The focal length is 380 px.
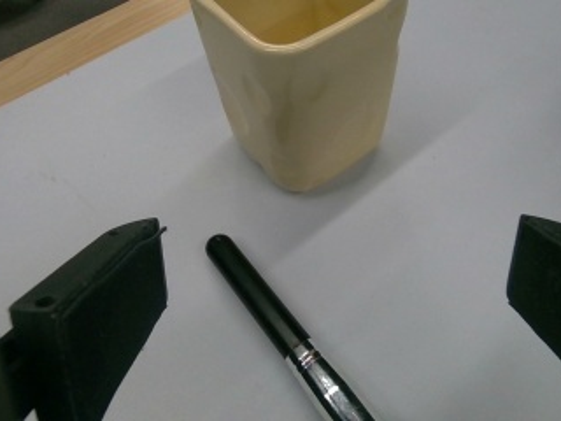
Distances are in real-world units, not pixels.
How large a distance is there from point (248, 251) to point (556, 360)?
0.543 feet

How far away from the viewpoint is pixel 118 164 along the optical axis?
0.263 m

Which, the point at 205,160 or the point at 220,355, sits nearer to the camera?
the point at 220,355

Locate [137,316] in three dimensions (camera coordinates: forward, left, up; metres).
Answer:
(0.082, 0.030, -0.023)

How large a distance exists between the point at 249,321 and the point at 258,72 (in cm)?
12.4

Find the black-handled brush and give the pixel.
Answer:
(276, 320)

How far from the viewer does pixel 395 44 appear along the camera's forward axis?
0.171 metres

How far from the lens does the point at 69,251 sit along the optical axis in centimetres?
23.3

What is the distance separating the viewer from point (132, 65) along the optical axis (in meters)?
0.314

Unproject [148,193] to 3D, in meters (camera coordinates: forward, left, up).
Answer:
(0.248, 0.085, 0.011)

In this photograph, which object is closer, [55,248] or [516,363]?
[516,363]

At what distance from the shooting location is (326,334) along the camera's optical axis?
0.194 m

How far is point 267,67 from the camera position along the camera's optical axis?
0.151 metres

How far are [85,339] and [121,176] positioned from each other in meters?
0.211

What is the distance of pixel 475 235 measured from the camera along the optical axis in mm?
212

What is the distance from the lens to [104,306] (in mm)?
70

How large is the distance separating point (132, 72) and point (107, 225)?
13.9 cm

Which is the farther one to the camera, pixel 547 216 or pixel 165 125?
pixel 165 125
